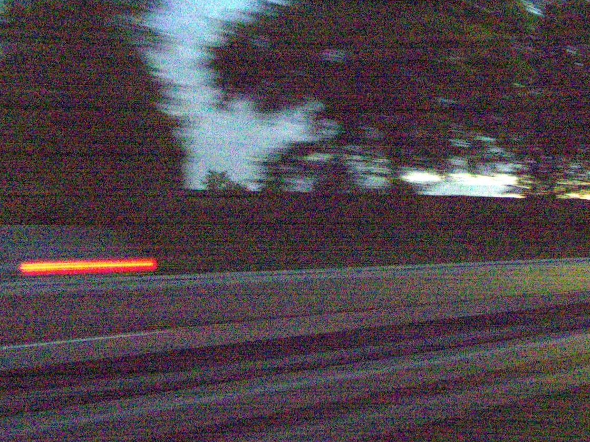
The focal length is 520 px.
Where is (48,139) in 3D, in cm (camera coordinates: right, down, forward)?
(-656, -210, 1434)

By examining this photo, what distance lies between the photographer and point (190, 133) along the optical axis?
55.7 ft

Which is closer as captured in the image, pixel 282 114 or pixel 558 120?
pixel 282 114

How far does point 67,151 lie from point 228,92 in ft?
19.2

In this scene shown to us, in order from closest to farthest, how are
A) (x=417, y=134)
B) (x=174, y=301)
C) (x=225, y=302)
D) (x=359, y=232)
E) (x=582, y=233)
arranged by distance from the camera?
(x=174, y=301) → (x=225, y=302) → (x=359, y=232) → (x=417, y=134) → (x=582, y=233)

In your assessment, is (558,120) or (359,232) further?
(558,120)

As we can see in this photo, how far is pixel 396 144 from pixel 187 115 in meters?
7.37

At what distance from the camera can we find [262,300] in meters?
10.7

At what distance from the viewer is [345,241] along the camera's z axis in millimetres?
18915

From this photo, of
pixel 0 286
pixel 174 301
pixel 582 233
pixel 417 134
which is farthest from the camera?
pixel 582 233

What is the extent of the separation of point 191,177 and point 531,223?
16.8 metres

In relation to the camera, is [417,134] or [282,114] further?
[417,134]

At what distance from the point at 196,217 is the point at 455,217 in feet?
38.9

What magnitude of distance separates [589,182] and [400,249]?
1436 centimetres

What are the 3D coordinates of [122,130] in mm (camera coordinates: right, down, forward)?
(-4946, -2507, 15321)

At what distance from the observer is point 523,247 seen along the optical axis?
902 inches

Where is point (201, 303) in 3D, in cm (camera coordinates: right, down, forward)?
(-181, 155, 1026)

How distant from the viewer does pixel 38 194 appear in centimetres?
1441

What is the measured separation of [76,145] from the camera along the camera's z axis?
46.8 feet

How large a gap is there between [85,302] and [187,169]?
1912 centimetres

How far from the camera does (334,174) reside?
738 inches

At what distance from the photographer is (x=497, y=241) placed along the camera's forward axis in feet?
75.3

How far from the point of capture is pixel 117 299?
24.7 ft
